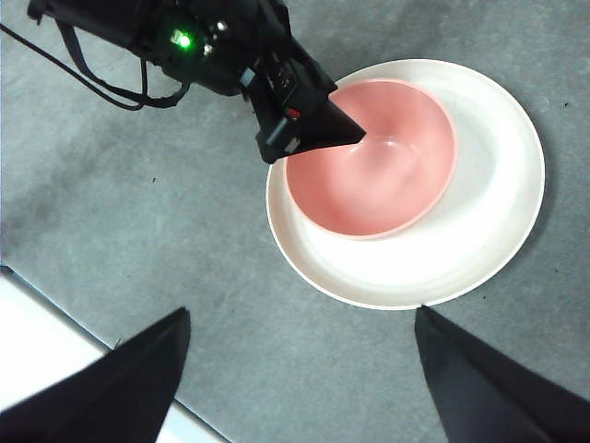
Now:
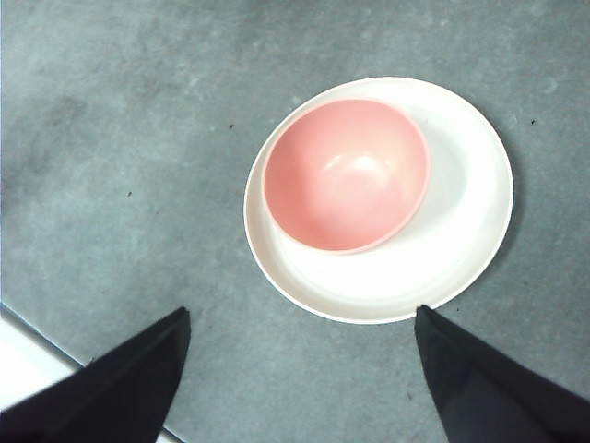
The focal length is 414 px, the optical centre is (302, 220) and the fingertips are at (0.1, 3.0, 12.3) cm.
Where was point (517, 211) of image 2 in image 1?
[548, 197]
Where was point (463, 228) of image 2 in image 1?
[491, 214]
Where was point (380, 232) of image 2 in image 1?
[403, 217]
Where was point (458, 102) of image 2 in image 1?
[488, 85]
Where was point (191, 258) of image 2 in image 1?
[214, 243]
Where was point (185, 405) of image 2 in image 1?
[209, 387]
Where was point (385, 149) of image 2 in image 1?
[411, 133]
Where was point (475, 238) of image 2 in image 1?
[503, 224]
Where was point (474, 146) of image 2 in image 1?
[504, 130]
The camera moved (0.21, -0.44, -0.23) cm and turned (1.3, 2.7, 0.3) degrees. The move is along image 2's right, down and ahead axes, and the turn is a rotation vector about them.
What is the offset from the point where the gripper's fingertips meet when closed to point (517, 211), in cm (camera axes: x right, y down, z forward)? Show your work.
Match in image 1: (548, 197)
Lens distortion: small
With the camera's turn undone = (548, 197) rotated by (-1.3, -2.7, -0.3) degrees = (522, 206)
Disparity in x = 522 - 517 = 5 px, too small to triangulate
Depth ≈ 30.3 cm
Right of the camera = (x - centre x) × depth / focal length = (517 - 302) × 30.3 / 414 = 15.7 cm
Down from the camera = (y - centre y) × depth / focal length = (211 - 220) × 30.3 / 414 = -0.7 cm
From the fingertips = (right, down, depth) - fingertips = (15.7, -0.7, 30.3) - (0.1, 3.0, 12.3) = (15.6, -3.7, 18.0) cm
Between the fingers? no
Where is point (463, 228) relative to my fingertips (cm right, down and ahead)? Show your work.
Match in image 1: (491, 214)
Lens distortion: small
With the camera's turn undone = (491, 214) rotated by (-1.3, -2.7, -0.3) degrees = (468, 223)
Disparity in x = 468 - 463 = 5 px, too small to triangulate
Depth ≈ 30.5 cm
Right of the camera = (x - centre x) × depth / focal length = (463 - 302) × 30.5 / 414 = 11.9 cm
Down from the camera = (y - centre y) × depth / focal length = (228 - 220) × 30.5 / 414 = 0.6 cm
From the fingertips = (right, down, depth) - fingertips = (11.9, 0.6, 30.5) - (0.1, 3.0, 12.3) = (11.8, -2.4, 18.2) cm
Between the fingers? no
